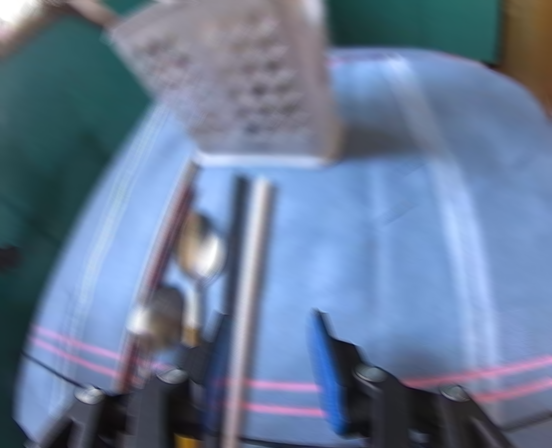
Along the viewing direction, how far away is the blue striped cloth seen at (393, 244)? From the viewpoint of this photo, the blue striped cloth seen at (393, 244) is 17.4 cm away.
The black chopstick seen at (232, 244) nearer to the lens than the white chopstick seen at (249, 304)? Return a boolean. false
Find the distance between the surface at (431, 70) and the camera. From the viewpoint of this photo, the surface at (431, 70) is 25.5 cm away.
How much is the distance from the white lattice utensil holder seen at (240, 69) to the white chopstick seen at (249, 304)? Taking depth into account, the white lattice utensil holder seen at (240, 69) and the white chopstick seen at (249, 304) are 15.2 cm apart.
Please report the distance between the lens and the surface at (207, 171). The surface at (207, 171) is at a depth of 26.1 cm.
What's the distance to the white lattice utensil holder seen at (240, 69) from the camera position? The camera sees the white lattice utensil holder seen at (240, 69) at a depth of 16.3 cm.
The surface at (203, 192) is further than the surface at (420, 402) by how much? The difference in camera distance, the surface at (203, 192) minus the surface at (420, 402), is 18.4 cm.
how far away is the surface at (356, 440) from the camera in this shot The z-distance from the camera to the surface at (356, 440) is 11.4 cm.
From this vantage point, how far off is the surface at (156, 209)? From the viewpoint of this photo, the surface at (156, 209) is 25.2 cm away.
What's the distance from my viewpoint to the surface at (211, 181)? The distance from the camera to the surface at (211, 181) is 25.2 cm.
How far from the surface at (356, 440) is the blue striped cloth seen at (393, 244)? The straight-line distance between the blue striped cloth seen at (393, 244) and the surface at (356, 440) is 12.2 cm.
